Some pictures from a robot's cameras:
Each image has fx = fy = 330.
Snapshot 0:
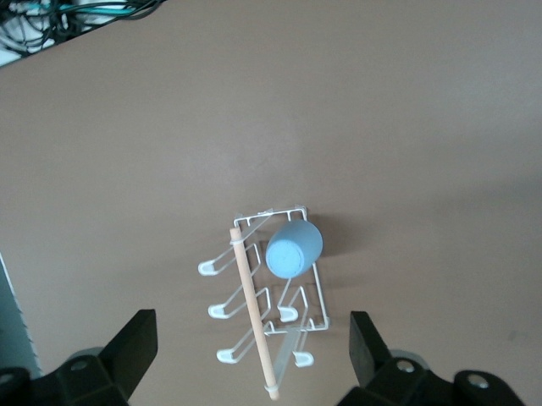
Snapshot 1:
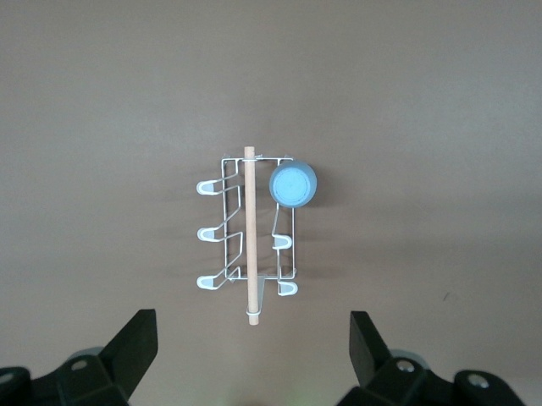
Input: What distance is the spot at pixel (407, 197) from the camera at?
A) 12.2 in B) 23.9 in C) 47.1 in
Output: B) 23.9 in
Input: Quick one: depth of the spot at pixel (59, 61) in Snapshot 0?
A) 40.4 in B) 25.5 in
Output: B) 25.5 in
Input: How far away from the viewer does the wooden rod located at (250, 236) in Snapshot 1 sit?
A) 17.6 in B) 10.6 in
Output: A) 17.6 in
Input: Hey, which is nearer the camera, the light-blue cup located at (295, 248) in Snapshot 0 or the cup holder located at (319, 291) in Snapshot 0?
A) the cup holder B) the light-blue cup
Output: B) the light-blue cup
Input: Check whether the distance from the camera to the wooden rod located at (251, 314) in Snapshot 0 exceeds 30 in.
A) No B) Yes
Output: A) No
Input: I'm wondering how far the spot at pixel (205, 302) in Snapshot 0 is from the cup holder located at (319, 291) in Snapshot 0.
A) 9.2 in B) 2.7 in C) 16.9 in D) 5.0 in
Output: A) 9.2 in
